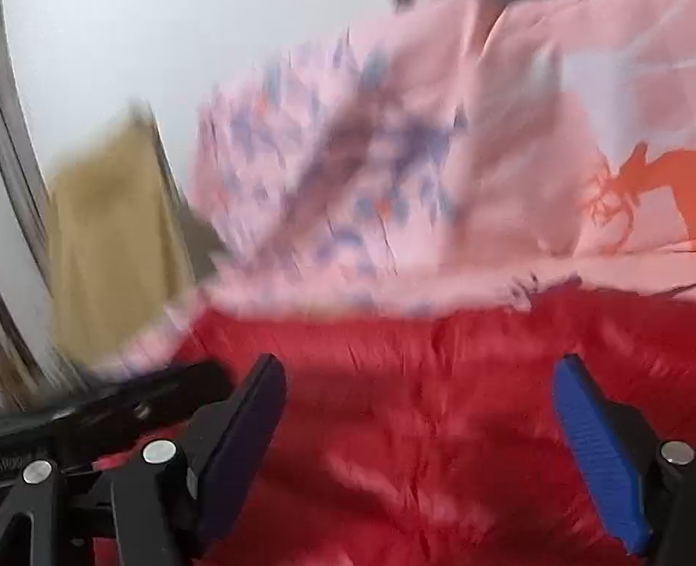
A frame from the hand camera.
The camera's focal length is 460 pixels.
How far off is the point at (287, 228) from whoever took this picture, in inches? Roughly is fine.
23 inches
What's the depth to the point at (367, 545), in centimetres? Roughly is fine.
17 centimetres
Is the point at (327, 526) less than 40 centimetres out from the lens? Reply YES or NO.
YES
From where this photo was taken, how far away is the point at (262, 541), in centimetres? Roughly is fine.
19 centimetres
